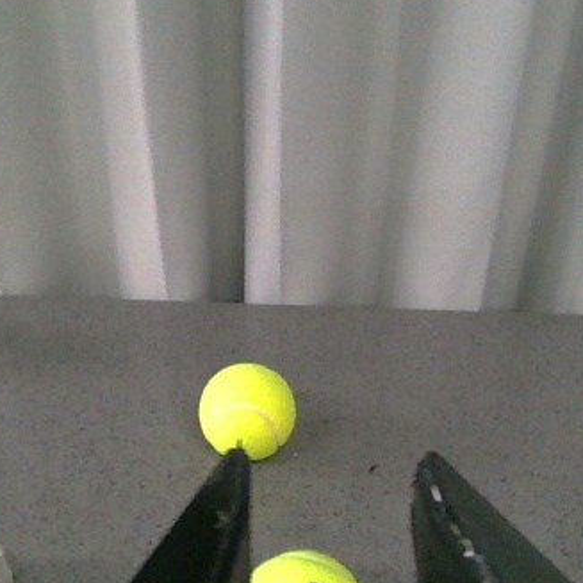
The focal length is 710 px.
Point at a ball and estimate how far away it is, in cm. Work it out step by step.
Position in the image: (248, 412)
Opposite edges: (198, 411), (295, 411)
Apparent size = 295 - 198 = 97 px
Physical size: about 6.6 cm
Distance from the camera = focal length * physical size / apparent size = 710 * 6.6 / 97 = 48.3 cm
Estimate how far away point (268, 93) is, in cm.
58.8
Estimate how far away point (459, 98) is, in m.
0.595
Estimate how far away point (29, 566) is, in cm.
42.5
